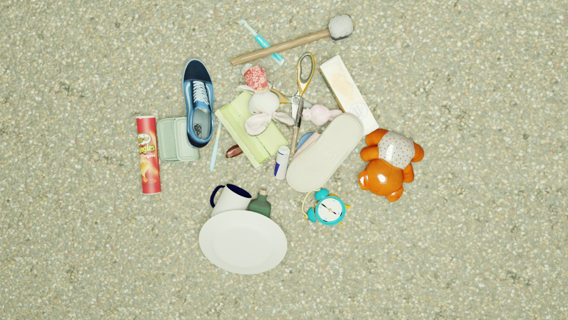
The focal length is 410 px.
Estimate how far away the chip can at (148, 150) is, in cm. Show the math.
Edge pixels: (145, 116), (151, 194)
Physical size parallel to the image plane ≈ 21.7 cm
Apparent size = √((151 - 145)² + (194 - 116)²) = 78 px
Depth = focal length · physical size / apparent size = 410 · 21.7 / 78 = 114.1 cm
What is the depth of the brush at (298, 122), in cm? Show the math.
Edge pixels: (301, 97), (292, 154)
Physical size parallel to the image plane ≈ 15.2 cm
Apparent size = √((301 - 292)² + (154 - 97)²) = 58 px
Depth = focal length · physical size / apparent size = 410 · 15.2 / 58 = 107.4 cm
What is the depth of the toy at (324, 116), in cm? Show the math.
Edge pixels: (302, 118), (342, 111)
Physical size parallel to the image plane ≈ 10.7 cm
Apparent size = √((342 - 302)² + (118 - 111)²) = 41 px
Depth = focal length · physical size / apparent size = 410 · 10.7 / 41 = 107.0 cm
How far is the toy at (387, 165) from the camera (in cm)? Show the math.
Edge pixels: (400, 134), (374, 193)
Physical size parallel to the image plane ≈ 17.2 cm
Apparent size = √((400 - 374)² + (193 - 134)²) = 64 px
Depth = focal length · physical size / apparent size = 410 · 17.2 / 64 = 110.2 cm
